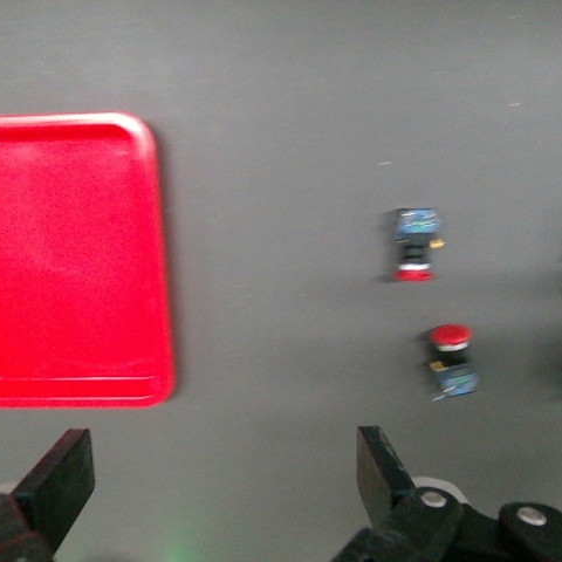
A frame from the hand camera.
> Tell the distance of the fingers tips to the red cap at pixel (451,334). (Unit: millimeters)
420
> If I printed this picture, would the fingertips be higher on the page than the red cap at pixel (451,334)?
no
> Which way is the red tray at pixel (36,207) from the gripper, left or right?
left
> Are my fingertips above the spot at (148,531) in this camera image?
yes
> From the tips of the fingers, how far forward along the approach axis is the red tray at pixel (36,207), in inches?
14
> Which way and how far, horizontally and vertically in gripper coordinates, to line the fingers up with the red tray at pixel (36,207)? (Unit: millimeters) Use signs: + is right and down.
-237, -120
